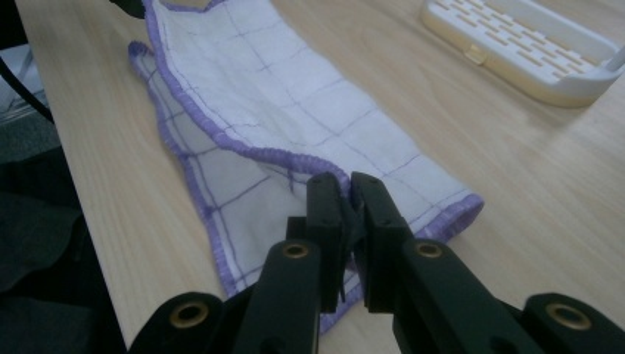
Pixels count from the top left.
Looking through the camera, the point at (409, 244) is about 2.8 in away.
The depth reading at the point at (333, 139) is 8.4 in.
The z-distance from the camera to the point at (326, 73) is 9.8 in.
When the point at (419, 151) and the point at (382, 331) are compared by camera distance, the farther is the point at (419, 151).
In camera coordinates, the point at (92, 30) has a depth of 11.3 in.
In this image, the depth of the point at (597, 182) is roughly 7.8 in.
